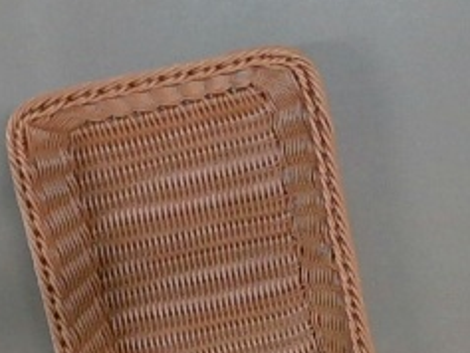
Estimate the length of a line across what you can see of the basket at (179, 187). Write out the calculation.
True size ≈ 24.5 cm
Edges: (47, 309), (351, 245)
Size in pixels = √((351 − 47)² + (309 − 245)²) = 311 px
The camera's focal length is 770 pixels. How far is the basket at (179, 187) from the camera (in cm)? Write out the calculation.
Distance = focal length × true size ÷ size in pixels = 770 × 24.5 ÷ 311 = 60.7 cm
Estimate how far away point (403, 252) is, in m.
0.66
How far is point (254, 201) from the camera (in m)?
0.65
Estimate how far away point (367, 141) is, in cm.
64.7
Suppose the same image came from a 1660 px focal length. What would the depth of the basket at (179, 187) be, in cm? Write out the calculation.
Distance = focal length × true size ÷ size in pixels = 1660 × 24.5 ÷ 311 = 130.8 cm
